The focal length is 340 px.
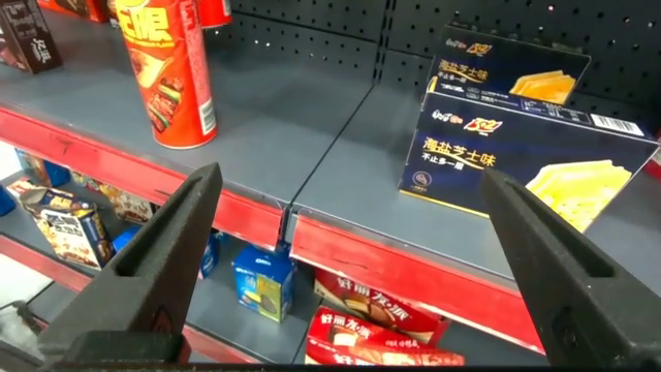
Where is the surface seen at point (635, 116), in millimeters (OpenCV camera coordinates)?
(408, -91, 448)

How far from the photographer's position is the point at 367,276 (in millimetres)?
306

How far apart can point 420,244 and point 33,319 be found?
1243 millimetres

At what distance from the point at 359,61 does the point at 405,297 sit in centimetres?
36.2

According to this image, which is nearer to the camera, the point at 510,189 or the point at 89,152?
the point at 510,189

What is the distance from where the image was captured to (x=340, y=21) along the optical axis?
0.49 meters

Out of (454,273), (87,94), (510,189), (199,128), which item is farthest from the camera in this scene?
(87,94)

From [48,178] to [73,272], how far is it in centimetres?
27.5

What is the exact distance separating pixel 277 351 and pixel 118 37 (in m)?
0.60

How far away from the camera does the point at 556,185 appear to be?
286mm

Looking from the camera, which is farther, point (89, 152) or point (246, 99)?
point (246, 99)

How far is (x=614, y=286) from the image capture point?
0.242ft

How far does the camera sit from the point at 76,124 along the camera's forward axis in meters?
0.37

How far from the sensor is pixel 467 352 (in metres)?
0.61

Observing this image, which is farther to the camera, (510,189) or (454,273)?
(454,273)

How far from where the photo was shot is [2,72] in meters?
0.44

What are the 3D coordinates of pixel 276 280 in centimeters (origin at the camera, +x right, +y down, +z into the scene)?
(-9.1, 16.1, 56.4)

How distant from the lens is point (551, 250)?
8.4 centimetres

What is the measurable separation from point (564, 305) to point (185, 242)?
3.82 inches

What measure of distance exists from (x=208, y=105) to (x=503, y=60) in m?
0.36

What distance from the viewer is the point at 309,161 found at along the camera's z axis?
1.194 ft

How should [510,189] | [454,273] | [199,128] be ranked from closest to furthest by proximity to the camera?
[510,189] < [454,273] < [199,128]

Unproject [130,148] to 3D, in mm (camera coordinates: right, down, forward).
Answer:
(-211, -38, 353)
